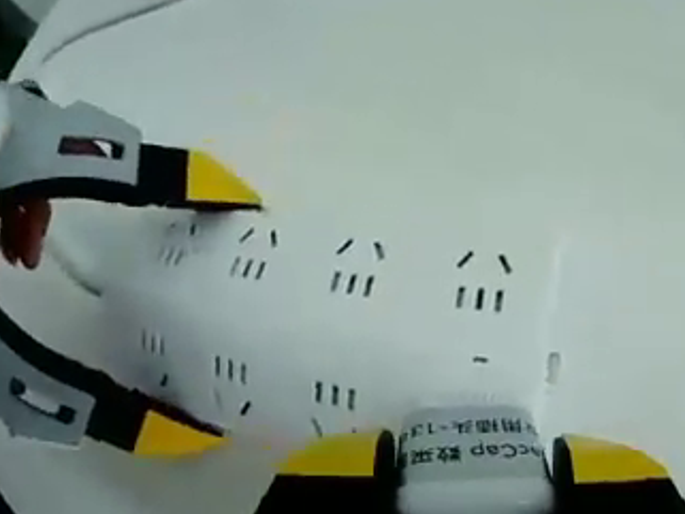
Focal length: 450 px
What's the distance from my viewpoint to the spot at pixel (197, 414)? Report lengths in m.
Its depth is about 0.180 m.

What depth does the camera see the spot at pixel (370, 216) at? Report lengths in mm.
187 mm.

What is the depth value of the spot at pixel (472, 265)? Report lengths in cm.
I'd estimate 16.6 cm.

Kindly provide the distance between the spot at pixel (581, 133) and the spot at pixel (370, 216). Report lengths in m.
It's about 0.098 m.

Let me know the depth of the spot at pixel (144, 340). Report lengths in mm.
Close to 196 mm.

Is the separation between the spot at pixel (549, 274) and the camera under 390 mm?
yes

